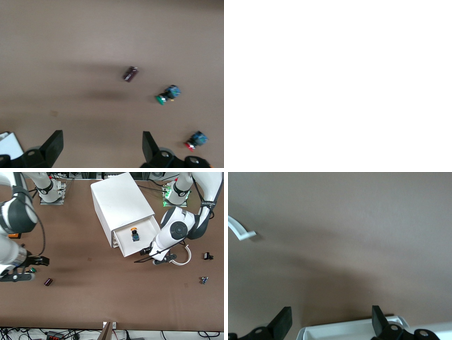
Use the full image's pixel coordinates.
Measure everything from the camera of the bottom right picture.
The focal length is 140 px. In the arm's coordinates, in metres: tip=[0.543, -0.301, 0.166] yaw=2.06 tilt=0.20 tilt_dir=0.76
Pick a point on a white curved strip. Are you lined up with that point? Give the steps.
White curved strip: at (238, 231)
Where the gripper would land: (333, 263)
Offset right in the picture ≈ -0.193 m
Offset up in the picture ≈ 0.084 m
Picture right, in the arm's axes = (cos(yaw), sin(yaw)) = (cos(2.06), sin(2.06)) = (-0.470, 0.883)
Picture up, in the arm's axes = (-sin(yaw), cos(yaw)) = (-0.883, -0.470)
Move = offset right × picture right + offset up × picture up = -0.193 × (-0.470, 0.883) + 0.084 × (-0.883, -0.470) = (0.017, -0.210) m
Goal = tip + move = (0.543, -0.301) + (0.017, -0.210) = (0.560, -0.511) m
Distance to move = √(0.017² + (-0.210)²) = 0.211 m
Lined up (within 0.02 m)? 0.211 ≥ 0.02, so no
